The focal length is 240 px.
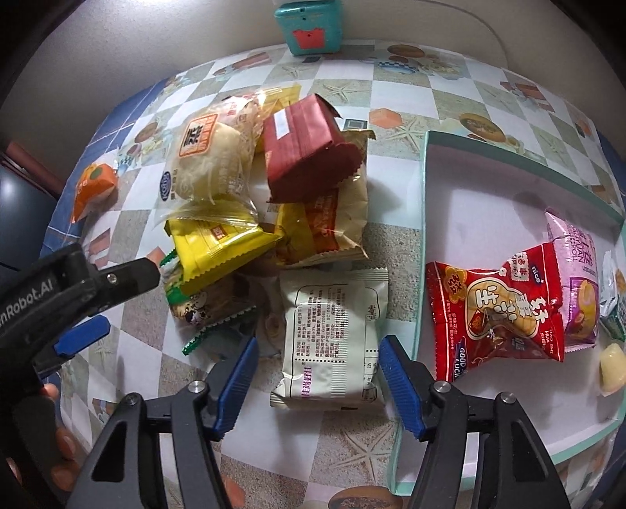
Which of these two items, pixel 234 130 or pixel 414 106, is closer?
pixel 234 130

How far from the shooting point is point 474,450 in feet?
0.34

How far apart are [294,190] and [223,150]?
50mm

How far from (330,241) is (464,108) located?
0.23 meters

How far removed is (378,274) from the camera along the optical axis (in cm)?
14.5

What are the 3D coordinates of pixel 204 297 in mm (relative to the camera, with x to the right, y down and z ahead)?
(-71, 14, 140)

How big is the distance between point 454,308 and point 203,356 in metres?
0.17

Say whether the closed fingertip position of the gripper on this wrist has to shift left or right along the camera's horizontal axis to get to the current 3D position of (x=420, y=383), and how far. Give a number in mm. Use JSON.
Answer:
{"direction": "right", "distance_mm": 35}

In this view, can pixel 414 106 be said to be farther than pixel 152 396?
Yes

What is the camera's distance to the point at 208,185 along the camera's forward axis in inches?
4.69

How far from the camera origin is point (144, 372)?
15.7cm

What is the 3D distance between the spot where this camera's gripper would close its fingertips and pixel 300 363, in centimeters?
1.6

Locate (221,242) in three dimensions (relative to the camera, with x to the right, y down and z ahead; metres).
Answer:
(-0.052, -0.018, 0.122)

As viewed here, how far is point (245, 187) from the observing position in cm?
12.9

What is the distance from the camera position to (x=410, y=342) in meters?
0.14

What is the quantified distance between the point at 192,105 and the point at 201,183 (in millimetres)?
240

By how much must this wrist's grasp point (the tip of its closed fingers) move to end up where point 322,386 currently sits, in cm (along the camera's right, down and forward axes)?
(0.1, 2.2, -1.1)

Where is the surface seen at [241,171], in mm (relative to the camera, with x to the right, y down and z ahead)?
(-44, -60, 124)

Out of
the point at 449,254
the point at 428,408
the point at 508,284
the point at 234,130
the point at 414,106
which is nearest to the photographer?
the point at 428,408

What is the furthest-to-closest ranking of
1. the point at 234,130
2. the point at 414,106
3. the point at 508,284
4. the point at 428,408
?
the point at 414,106 > the point at 234,130 > the point at 508,284 > the point at 428,408

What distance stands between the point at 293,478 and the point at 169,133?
0.38 m

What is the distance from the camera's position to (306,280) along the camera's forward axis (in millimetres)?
146

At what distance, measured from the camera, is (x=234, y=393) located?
0.07 m

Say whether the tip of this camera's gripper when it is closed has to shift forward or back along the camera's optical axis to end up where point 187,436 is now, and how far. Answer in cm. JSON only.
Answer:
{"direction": "back", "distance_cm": 8.4}

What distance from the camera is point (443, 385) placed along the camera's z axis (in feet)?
0.23

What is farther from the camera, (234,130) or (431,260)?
(431,260)

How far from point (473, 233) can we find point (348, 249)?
101mm
